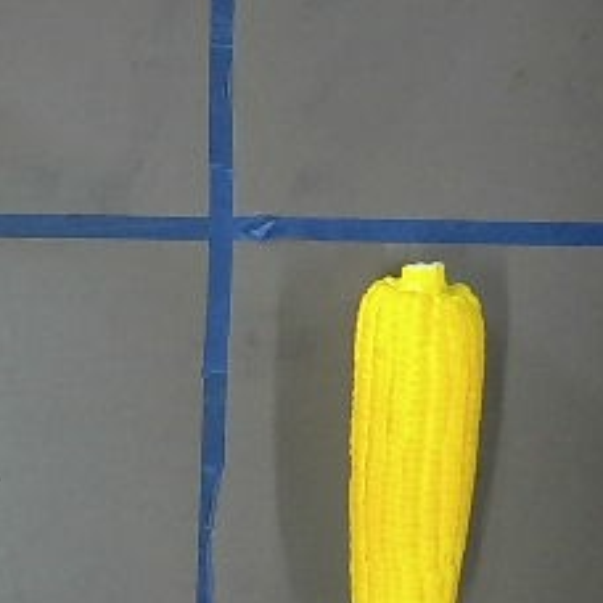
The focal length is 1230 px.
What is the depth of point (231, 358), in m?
0.516
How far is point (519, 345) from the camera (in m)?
0.515
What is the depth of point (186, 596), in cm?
52.2
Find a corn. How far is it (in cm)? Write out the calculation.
Location: (421, 323)
Opposite edges: (350, 489), (472, 494)
Apparent size = sqrt((472 - 350)^2 + (494 - 489)^2) = 122 px
Real size: about 4.7 cm
Distance from the camera = focal length * real size / apparent size = 1230 * 4.7 / 122 = 47.4 cm
